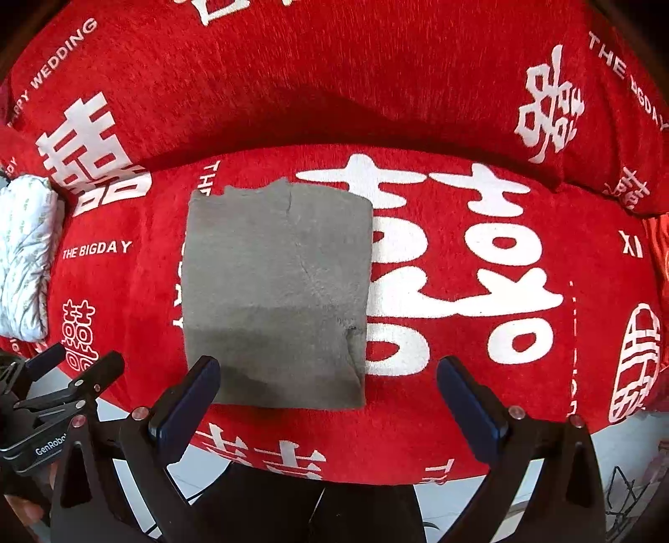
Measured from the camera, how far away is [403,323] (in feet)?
0.967

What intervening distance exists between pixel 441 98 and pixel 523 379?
0.384 m

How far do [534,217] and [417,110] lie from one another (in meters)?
0.253

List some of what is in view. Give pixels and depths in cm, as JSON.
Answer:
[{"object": "grey garment", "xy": [276, 293], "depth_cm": 27.1}]

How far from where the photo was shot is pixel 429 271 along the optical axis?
0.306 m

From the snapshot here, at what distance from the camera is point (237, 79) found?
246mm

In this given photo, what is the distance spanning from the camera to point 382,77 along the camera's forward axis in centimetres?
23.6

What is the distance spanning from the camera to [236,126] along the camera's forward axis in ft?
1.077

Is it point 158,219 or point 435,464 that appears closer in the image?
point 435,464

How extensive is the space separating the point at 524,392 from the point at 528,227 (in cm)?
24.7

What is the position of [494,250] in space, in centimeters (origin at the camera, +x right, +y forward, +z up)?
(22.9, 30.4, 4.7)

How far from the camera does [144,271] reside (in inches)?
14.89

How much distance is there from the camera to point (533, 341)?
0.267 m

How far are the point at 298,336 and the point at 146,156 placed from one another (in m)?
0.461

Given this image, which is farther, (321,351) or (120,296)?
(120,296)

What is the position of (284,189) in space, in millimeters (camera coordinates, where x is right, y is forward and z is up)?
(-59, 317, 123)

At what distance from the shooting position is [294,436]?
290 mm
